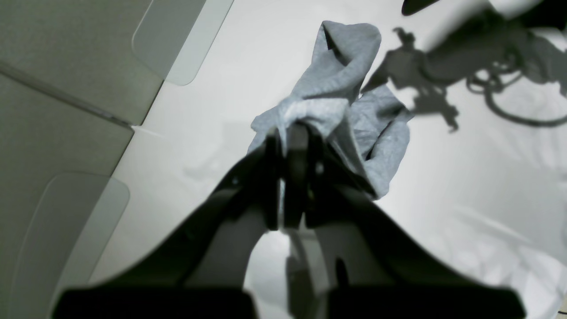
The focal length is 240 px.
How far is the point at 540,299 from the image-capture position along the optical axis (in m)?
0.340

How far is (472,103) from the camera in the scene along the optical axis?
39.8 cm

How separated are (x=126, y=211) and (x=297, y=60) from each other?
1.461 ft

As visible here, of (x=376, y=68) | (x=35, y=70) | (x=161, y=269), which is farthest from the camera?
(x=376, y=68)

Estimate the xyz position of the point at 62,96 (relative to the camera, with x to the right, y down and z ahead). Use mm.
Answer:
(-334, -97, 351)

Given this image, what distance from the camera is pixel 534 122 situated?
0.378m

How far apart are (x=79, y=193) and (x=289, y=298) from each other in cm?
42.2

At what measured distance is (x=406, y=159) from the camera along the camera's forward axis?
40.1 cm

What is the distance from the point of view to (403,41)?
0.433 meters

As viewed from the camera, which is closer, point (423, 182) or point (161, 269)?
point (161, 269)

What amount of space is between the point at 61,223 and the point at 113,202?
84mm

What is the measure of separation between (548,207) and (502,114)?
0.511 ft

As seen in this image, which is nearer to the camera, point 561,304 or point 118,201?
point 561,304

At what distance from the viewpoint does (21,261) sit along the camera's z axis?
1.277ft

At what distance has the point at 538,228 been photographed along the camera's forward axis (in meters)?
0.355

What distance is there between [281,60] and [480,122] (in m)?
0.362

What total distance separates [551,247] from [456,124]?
226 millimetres

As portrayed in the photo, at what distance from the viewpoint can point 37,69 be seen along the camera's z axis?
0.311 m

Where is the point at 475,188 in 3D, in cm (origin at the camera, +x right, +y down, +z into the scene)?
(29.5, 4.2, 37.7)

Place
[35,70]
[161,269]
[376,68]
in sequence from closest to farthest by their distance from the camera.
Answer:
[161,269]
[35,70]
[376,68]

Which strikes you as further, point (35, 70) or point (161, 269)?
point (35, 70)

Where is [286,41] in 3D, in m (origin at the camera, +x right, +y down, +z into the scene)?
(-0.004, -0.236, 0.471)

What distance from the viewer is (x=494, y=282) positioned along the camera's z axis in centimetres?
35.3
